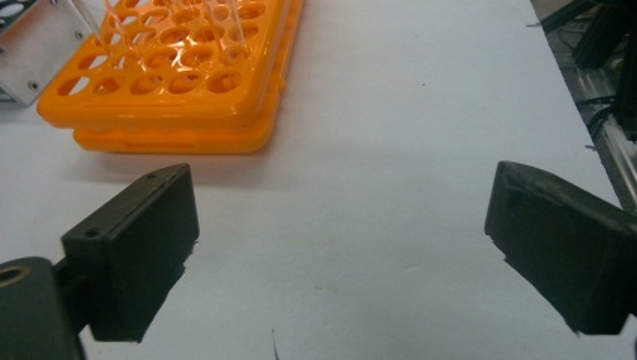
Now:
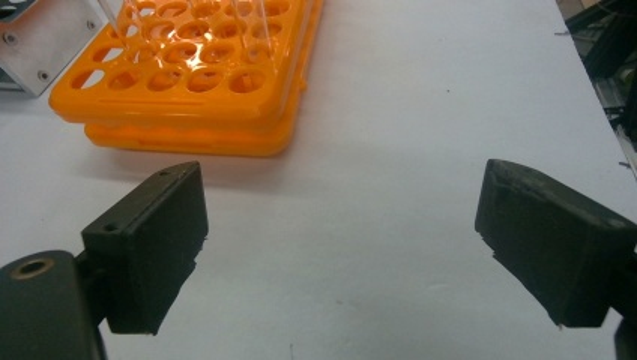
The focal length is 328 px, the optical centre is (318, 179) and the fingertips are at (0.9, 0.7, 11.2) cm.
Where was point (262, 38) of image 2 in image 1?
[239, 41]
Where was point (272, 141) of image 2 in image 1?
[251, 138]
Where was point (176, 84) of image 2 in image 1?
[157, 87]
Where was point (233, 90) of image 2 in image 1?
[211, 91]
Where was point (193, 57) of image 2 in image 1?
[174, 61]
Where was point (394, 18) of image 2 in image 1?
[372, 17]
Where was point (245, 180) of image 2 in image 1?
[228, 177]
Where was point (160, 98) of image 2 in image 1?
[142, 101]
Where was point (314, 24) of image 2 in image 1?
[293, 26]
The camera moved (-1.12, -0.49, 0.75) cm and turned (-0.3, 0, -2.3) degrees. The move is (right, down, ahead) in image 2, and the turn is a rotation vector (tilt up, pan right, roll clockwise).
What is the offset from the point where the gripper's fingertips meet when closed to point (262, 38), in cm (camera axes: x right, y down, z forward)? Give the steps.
Same point in image 1: (239, 41)
Lens distortion: small
Without the rotation = (239, 41) rotated by (0.3, 0, 2.3) degrees = (244, 36)
Shift in x = 244 - 262 = -18 px
Pixels from centre = 244 - 318 = -74 px
Depth = (focal length * move right - pixels from centre * move ahead) / shift = (328 * (-1.12) - (-74) * 0.75) / (-18) = (-367.36 - (-55.5)) / (-18) = -311.86 / (-18) = 17.3 cm
Right of the camera = (x - centre x) * depth / focal length = (262 - 318) * 17.3 / 328 = -3.0 cm
Down from the camera = (y - centre y) * depth / focal length = (38 - 179) * 17.3 / 328 = -7.4 cm
From the fingertips = (right, down, depth) - fingertips = (-3.0, -7.4, 17.3) - (0.9, 0.7, 11.2) = (-3.9, -8.1, 6.1) cm
If I closed now, would that point be between the fingertips? no
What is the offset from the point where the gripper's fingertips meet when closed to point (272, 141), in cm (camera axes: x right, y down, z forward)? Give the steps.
Same point in image 1: (251, 138)
Lens distortion: small
Without the rotation = (251, 138) rotated by (0.3, 0, 2.3) degrees = (253, 134)
Shift in x = 253 - 272 = -19 px
Pixels from centre = 253 - 318 = -65 px
Depth = (focal length * move right - pixels from centre * move ahead) / shift = (328 * (-1.12) - (-65) * 0.75) / (-19) = (-367.36 - (-48.75)) / (-19) = -318.61 / (-19) = 16.8 cm
Right of the camera = (x - centre x) * depth / focal length = (272 - 318) * 16.8 / 328 = -2.4 cm
Down from the camera = (y - centre y) * depth / focal length = (141 - 179) * 16.8 / 328 = -1.9 cm
From the fingertips = (right, down, depth) - fingertips = (-2.4, -1.9, 16.8) - (0.9, 0.7, 11.2) = (-3.3, -2.6, 5.6) cm
If I closed now, would that point be between the fingertips? no
